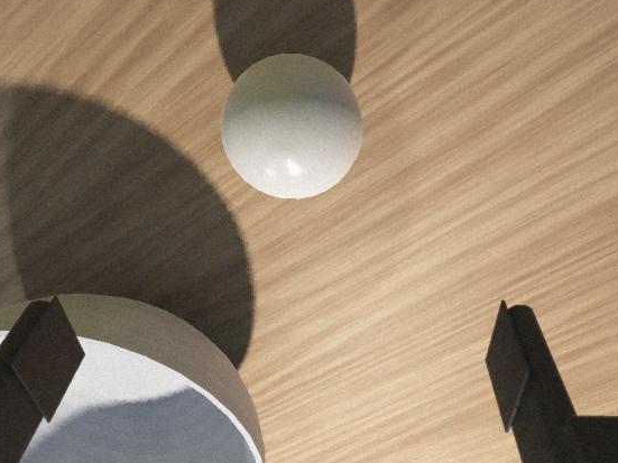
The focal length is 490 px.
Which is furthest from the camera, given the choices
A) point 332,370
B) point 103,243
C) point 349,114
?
point 332,370

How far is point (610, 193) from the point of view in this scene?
0.235m

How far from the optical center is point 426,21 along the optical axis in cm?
20.2

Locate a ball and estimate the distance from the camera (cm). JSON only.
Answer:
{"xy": [292, 126], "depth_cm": 17.1}

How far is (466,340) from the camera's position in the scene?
11.29 inches

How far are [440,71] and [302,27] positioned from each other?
0.202ft

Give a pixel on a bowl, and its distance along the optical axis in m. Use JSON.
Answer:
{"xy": [134, 411], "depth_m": 0.327}

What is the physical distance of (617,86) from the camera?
0.210 m

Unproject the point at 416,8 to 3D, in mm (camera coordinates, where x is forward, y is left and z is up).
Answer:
(200, -44, 91)

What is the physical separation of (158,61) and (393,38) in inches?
4.00

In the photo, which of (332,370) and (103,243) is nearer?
(103,243)

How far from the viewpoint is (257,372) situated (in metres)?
0.310

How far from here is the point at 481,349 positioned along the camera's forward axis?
0.290 meters

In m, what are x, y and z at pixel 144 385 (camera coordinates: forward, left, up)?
(0.315, 0.105, -0.098)

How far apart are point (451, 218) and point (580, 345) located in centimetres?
12.0

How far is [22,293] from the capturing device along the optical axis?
28.8 cm

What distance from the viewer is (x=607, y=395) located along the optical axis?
11.93 inches

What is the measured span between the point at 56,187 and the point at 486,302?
0.236m
